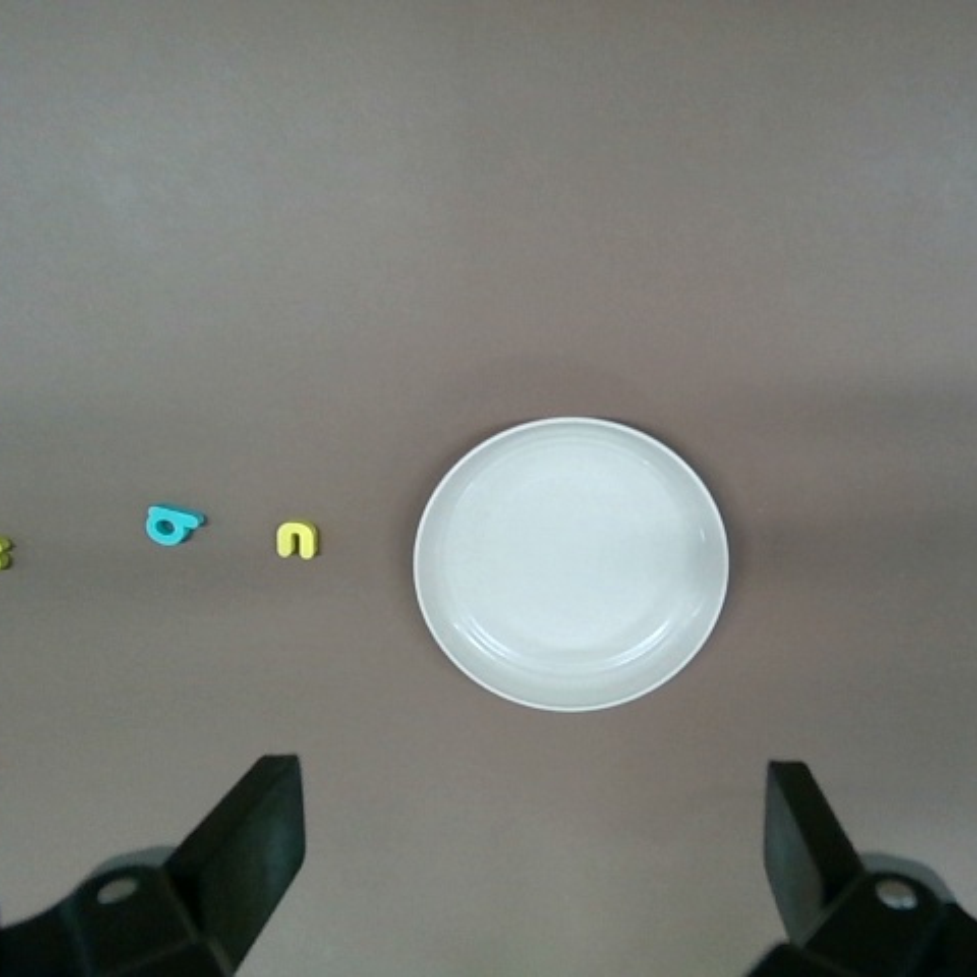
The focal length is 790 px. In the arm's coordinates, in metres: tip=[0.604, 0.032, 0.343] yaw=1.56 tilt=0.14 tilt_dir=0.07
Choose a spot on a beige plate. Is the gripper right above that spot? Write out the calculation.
Beige plate: at (570, 564)
Going straight down, the gripper lands at: (563, 450)
Error right in the image ≈ 0.003 m
Error up in the image ≈ -0.077 m
Image right, in the arm's axes = (cos(yaw), sin(yaw)) = (cos(1.56), sin(1.56)) = (0.011, 1.000)
Image up, in the arm's axes = (-sin(yaw), cos(yaw)) = (-1.000, 0.011)
Move = error right · image right + error up · image up = 0.003 · (0.011, 1.000) + (-0.077) · (-1.000, 0.011) = (0.077, 0.002) m
Goal = tip + move = (0.604, 0.032) + (0.077, 0.002) = (0.681, 0.034) m
Distance to move = √(0.077² + 0.002²) = 0.077 m
Lined up (within 0.02 m)? 0.077 ≥ 0.02, so no
